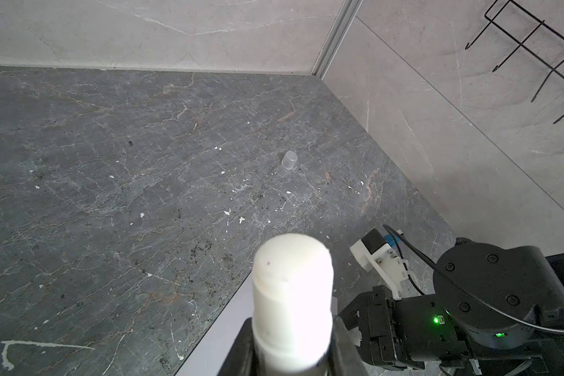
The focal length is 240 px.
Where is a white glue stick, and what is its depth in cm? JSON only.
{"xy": [292, 260], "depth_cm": 6.4}
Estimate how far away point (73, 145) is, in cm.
33.2
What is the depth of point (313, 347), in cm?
6.8
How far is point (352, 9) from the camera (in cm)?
69.8
